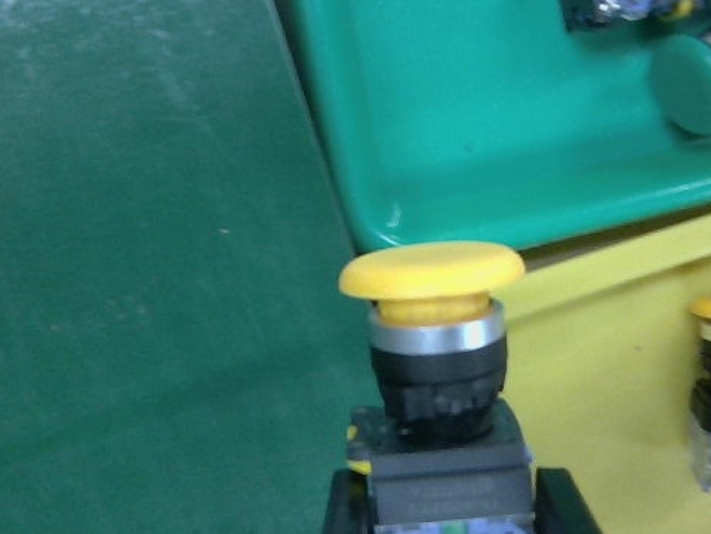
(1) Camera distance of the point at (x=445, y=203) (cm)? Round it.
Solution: 26 cm.
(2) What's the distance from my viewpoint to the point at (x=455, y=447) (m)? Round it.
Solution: 0.14 m.
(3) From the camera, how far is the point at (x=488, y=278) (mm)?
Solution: 141 mm.
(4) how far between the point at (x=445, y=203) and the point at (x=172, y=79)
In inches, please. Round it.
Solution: 5 in.
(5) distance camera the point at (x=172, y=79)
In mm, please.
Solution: 182 mm.
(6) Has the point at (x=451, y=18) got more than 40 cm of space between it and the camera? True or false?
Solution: False.
